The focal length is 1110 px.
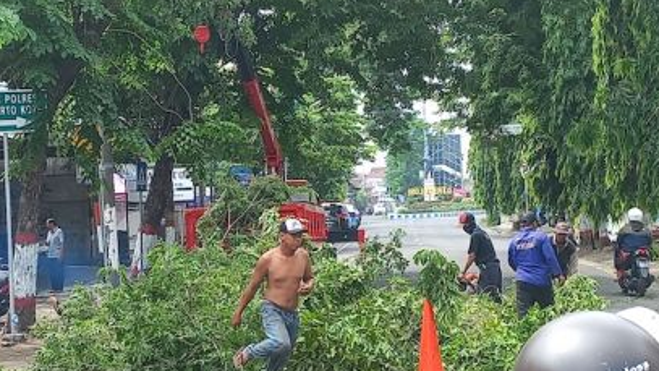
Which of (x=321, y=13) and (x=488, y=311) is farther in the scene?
(x=321, y=13)

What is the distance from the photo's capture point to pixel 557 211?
26.9 metres

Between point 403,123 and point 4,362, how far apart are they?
2395cm

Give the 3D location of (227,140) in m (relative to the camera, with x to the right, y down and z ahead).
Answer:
(-1.72, -0.76, 18.77)

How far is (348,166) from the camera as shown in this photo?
5555cm

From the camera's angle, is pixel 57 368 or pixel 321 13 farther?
pixel 321 13

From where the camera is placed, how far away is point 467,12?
69.9 feet

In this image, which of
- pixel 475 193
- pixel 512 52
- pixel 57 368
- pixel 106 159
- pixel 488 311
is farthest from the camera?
pixel 475 193

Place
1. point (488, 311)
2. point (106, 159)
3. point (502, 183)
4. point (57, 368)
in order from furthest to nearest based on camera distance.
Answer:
point (502, 183) > point (106, 159) > point (488, 311) > point (57, 368)

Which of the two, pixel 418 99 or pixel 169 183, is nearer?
pixel 169 183

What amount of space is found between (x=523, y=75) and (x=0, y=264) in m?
12.2

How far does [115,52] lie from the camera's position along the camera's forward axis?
1593cm

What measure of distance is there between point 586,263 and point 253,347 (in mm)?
23471

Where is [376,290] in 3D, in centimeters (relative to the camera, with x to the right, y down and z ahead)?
(52, 116, 1214)

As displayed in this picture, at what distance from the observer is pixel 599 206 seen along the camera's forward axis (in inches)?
974

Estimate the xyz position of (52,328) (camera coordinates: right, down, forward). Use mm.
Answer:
(-2939, 1513, 11716)

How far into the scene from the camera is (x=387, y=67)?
23745mm

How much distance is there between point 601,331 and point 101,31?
13150 mm

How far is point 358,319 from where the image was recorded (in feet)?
36.2

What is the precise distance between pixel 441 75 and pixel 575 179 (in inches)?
152

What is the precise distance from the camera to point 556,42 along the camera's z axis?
2321 cm

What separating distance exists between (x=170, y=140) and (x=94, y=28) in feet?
14.0

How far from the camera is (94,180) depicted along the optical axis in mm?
18756
